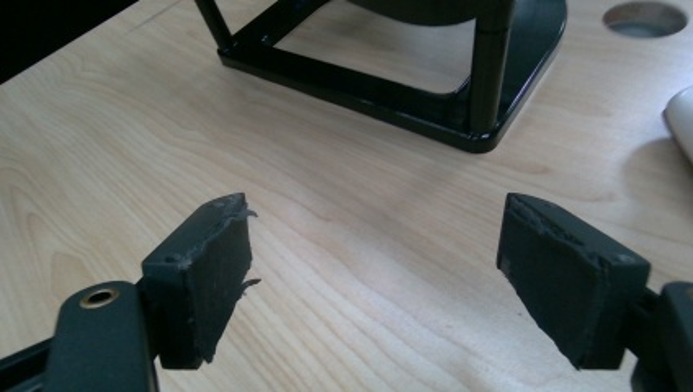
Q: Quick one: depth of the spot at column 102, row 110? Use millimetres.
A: Looks like 340 mm.
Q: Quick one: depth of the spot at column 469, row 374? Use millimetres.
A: Looks like 151 mm.
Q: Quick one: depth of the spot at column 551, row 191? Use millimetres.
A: Looks like 193 mm.
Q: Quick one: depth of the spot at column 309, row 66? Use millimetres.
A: Looks like 290 mm.
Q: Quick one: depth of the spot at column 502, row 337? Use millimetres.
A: Looks like 157 mm.
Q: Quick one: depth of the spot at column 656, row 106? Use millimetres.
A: Looks like 210 mm.
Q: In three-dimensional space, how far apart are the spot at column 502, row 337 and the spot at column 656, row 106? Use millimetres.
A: That's roughly 172 mm.
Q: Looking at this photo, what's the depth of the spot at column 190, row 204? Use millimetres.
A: Roughly 243 mm from the viewpoint.
